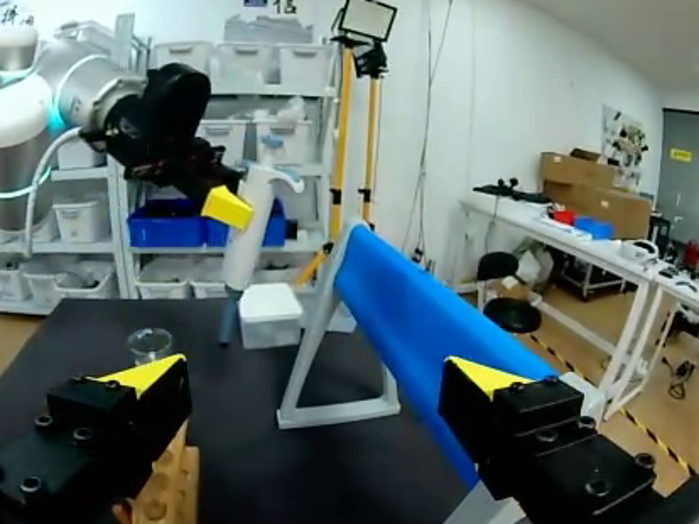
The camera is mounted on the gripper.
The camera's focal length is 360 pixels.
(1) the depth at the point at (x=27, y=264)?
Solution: 1.62 m from the camera.
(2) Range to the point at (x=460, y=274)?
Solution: The point at (x=460, y=274) sits about 2.82 m away.
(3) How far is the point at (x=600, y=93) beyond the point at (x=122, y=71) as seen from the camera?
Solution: Roughly 2.68 m.
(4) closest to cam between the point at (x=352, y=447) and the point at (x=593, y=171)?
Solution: I'd say the point at (x=352, y=447).
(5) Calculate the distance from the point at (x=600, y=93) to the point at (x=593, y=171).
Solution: Somewhere around 1.16 m.
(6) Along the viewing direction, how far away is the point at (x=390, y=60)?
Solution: Depth: 2.25 m.
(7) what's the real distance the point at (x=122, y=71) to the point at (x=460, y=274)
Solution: approx 2.80 m
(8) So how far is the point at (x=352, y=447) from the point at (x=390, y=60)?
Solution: About 2.51 m, straight-line.
